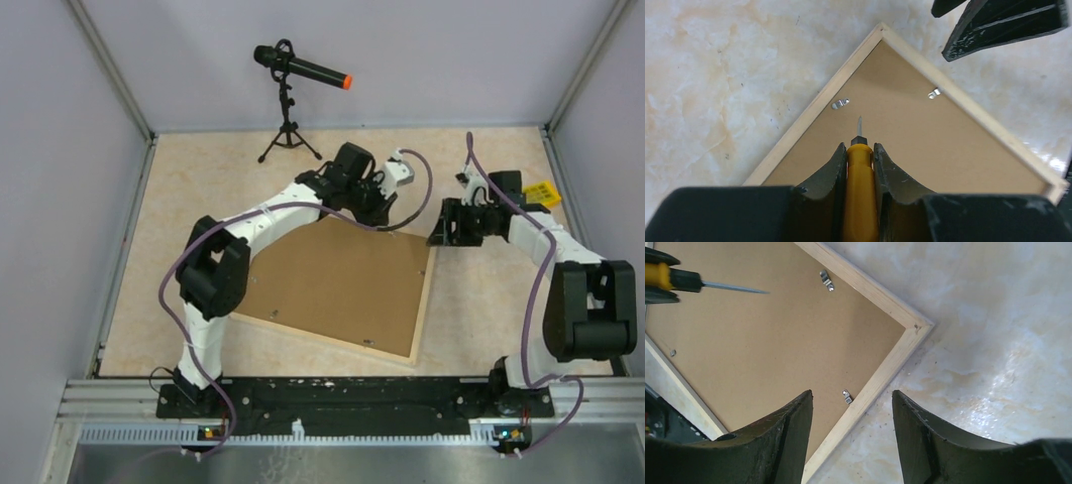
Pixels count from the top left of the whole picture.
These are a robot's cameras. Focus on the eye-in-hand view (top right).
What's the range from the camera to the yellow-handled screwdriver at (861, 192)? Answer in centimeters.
10.0 cm
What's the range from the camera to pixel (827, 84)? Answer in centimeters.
25.4 cm
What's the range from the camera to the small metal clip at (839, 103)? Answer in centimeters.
26.2 cm
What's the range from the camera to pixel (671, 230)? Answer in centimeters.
3.0 cm
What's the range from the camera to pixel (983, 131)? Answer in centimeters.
29.2 cm
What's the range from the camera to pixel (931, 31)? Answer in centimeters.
29.5 cm
